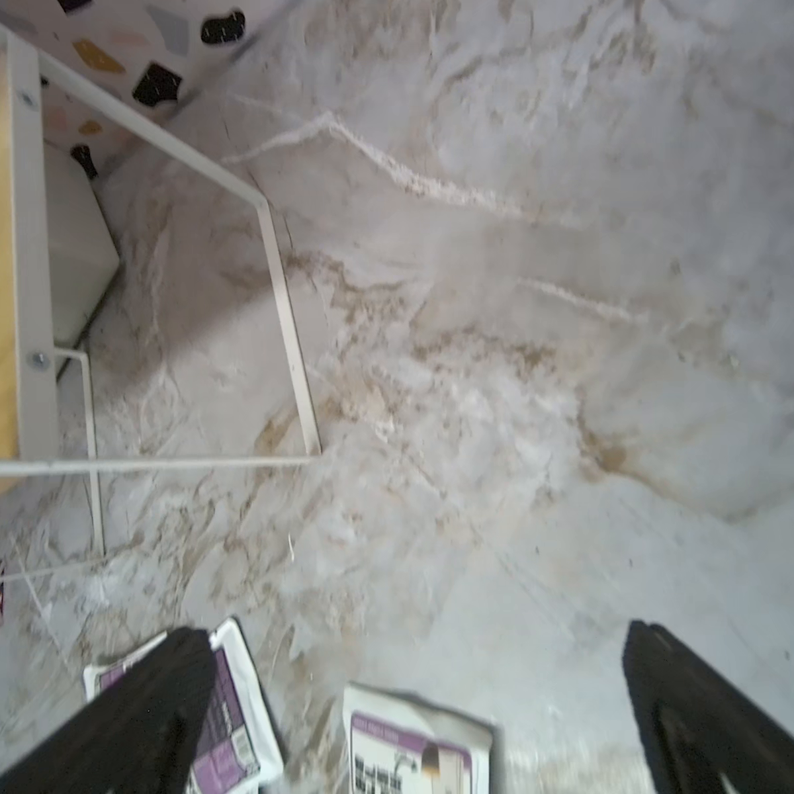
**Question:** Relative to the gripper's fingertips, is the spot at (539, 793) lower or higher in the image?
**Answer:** The spot at (539, 793) is lower in the image.

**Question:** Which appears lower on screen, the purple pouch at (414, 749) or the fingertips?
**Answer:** In the shot, the purple pouch at (414, 749) appears lower than the fingertips.

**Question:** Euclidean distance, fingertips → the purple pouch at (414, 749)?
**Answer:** About 19.7 centimetres from the purple pouch at (414, 749).

